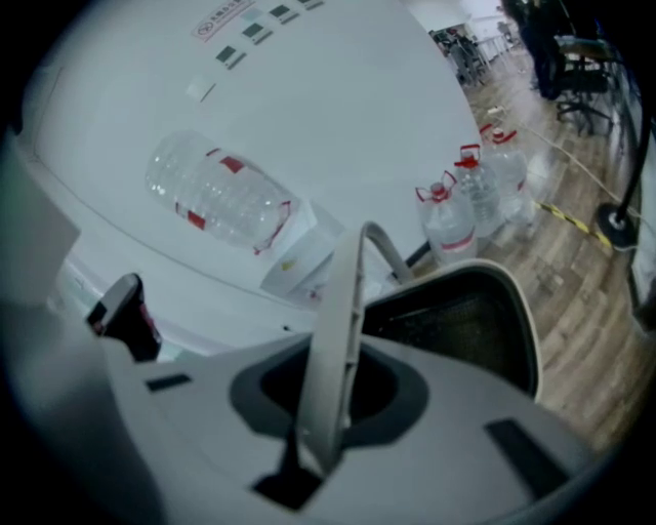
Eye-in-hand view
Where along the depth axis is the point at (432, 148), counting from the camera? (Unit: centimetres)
57.0 cm
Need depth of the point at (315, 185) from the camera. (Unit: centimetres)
59.9 cm
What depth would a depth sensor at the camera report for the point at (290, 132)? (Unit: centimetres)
46.8 cm
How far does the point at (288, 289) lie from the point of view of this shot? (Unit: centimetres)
50.6 cm
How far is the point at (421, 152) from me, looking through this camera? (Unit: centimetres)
57.8 cm
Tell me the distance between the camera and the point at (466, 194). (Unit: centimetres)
54.5 cm
